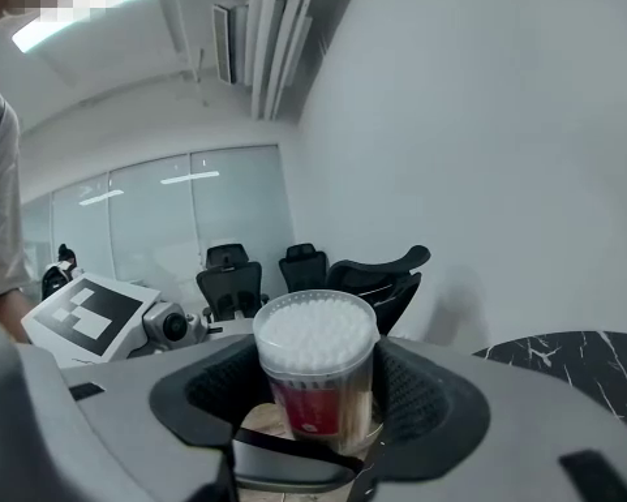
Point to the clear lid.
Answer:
(316,339)

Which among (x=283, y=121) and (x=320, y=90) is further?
(x=283, y=121)

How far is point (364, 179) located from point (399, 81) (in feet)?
2.059

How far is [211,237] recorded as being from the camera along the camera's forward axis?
211.8cm

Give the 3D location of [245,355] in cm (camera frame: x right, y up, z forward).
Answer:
(-3.5, -5.4, 9.4)

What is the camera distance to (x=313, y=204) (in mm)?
2274

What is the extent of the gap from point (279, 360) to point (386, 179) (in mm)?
1141

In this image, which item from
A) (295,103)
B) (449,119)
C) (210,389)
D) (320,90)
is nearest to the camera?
(210,389)

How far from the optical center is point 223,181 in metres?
2.133

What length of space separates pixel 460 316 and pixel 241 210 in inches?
87.87

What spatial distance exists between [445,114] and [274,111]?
214.6 centimetres

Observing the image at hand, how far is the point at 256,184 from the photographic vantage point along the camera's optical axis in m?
2.248

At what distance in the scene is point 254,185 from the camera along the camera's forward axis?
7.360ft

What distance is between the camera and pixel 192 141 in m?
1.980

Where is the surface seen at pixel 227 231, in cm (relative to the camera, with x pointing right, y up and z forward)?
(-99.7, 21.9, 217.0)

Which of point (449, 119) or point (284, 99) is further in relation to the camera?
point (284, 99)

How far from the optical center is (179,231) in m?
2.004

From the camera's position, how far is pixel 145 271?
6.267 feet
